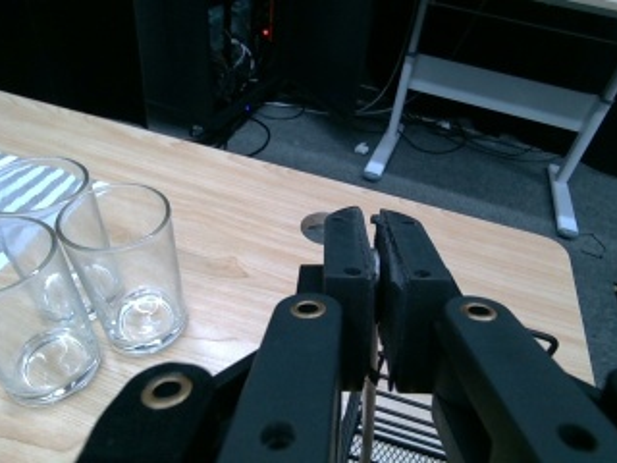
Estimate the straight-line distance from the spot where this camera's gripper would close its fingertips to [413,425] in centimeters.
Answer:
21.7

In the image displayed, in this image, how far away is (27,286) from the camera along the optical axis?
0.712ft

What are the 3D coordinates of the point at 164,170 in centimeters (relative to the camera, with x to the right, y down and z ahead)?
(-16.0, -6.8, 48.0)

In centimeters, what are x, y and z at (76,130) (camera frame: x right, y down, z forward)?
(-28.3, -12.4, 52.9)

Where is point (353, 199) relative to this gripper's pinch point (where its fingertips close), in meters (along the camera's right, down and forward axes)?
(0.035, -0.042, 0.355)

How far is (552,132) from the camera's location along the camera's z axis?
184.8 centimetres

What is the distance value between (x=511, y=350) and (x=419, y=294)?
0.020m

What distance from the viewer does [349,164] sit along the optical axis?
167.5cm

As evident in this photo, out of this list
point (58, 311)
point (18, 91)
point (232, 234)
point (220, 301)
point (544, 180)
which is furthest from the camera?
point (544, 180)

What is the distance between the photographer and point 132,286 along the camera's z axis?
26.1 cm

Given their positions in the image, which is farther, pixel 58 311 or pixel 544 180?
pixel 544 180

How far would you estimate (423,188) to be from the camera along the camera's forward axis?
5.243 feet

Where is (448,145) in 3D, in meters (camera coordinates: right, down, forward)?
(0.638, -0.391, 1.869)

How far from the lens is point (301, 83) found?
189.7cm

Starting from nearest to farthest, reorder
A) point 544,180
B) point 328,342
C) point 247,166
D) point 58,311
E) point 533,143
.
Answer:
1. point 328,342
2. point 58,311
3. point 247,166
4. point 544,180
5. point 533,143

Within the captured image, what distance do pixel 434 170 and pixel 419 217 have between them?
4.373 ft

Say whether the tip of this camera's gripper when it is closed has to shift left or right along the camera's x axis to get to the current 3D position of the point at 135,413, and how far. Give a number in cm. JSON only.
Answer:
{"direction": "left", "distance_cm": 3.7}

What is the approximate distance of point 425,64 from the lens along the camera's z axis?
164.4 cm

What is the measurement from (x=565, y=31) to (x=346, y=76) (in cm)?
80.2

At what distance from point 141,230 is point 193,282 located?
84 mm

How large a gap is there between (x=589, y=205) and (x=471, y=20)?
0.877 metres

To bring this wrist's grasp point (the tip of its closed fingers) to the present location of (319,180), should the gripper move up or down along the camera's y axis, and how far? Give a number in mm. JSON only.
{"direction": "up", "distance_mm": 66}

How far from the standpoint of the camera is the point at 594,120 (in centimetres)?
147.8

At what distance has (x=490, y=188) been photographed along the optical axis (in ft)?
5.380

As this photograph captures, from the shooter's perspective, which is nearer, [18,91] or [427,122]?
[18,91]

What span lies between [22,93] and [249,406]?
1.699 m

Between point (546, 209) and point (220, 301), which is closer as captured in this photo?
point (220, 301)
